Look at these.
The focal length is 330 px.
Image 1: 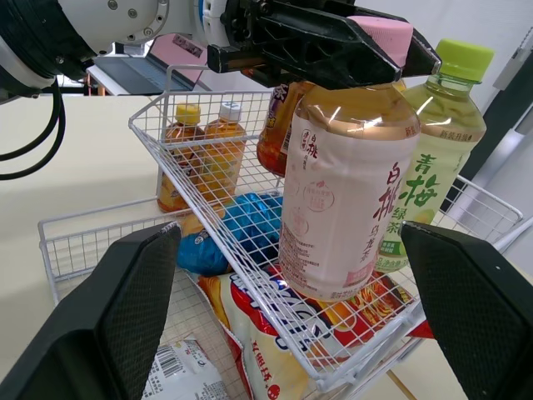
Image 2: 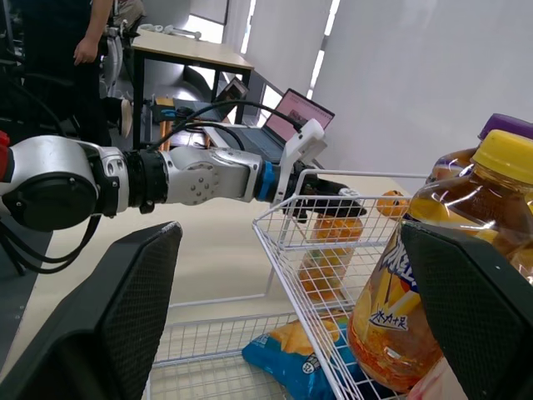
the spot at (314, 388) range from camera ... 25.1 cm
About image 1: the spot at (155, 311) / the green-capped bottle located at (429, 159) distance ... 17.9 cm
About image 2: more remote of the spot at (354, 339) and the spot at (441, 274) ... The spot at (354, 339)
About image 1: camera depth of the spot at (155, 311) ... 8.0 cm
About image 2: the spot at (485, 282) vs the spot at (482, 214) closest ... The spot at (485, 282)
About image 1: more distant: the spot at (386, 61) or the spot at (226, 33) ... The spot at (226, 33)
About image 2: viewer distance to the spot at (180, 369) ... 33.0 cm
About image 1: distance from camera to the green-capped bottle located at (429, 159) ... 19.6 cm
